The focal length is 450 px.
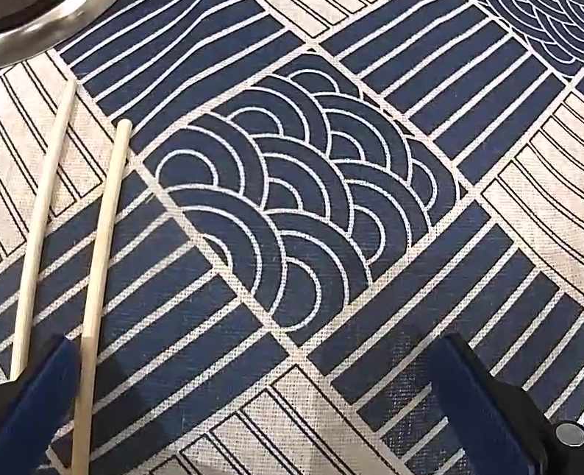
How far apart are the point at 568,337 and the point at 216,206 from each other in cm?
11.7

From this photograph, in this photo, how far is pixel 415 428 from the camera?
114mm

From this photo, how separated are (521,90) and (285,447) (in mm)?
145

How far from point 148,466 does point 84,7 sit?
0.162m

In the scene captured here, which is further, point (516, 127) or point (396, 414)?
point (516, 127)

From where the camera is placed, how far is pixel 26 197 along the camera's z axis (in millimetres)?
128

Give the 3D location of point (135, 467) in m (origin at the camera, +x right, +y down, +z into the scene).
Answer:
(-0.041, 0.063, 0.107)

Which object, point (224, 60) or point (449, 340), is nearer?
point (449, 340)

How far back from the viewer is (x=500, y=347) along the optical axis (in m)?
0.121

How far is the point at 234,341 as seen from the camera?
0.119 m

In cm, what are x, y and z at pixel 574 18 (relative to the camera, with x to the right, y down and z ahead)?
(13.5, -9.9, 16.4)

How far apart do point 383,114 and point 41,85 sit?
122 millimetres

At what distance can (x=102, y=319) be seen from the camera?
4.67 inches

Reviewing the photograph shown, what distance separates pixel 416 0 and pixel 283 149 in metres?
0.088

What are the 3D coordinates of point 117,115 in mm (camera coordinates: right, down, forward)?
(-57, -40, 137)

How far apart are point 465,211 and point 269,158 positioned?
62mm

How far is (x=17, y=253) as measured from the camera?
0.402 ft

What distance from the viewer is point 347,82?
0.145m

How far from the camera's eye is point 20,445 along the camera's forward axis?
0.072 metres

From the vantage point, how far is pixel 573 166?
14.0 cm

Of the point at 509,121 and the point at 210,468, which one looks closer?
the point at 210,468
